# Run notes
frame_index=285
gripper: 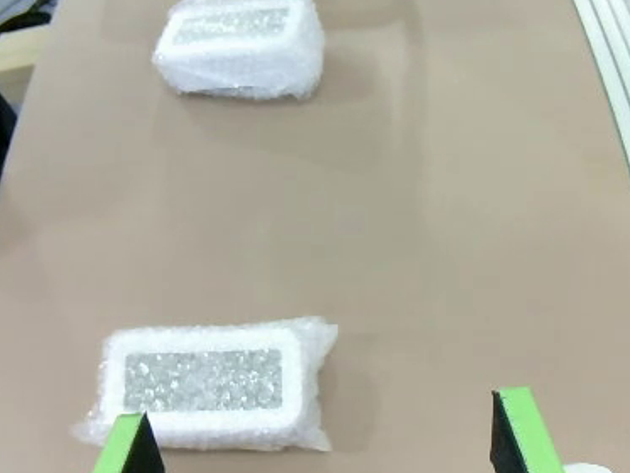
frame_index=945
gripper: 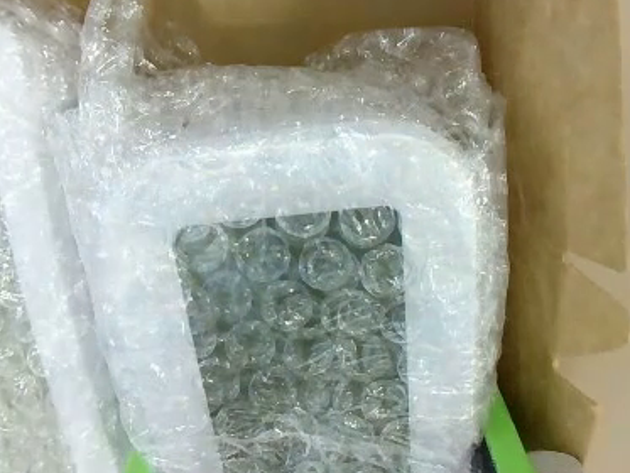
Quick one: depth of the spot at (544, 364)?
12.0 centimeters.
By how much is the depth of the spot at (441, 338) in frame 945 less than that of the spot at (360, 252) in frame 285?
38.4 centimeters.
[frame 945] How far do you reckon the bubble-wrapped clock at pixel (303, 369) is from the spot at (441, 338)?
2.6 centimeters.
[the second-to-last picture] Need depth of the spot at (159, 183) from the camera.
53.8 centimeters.
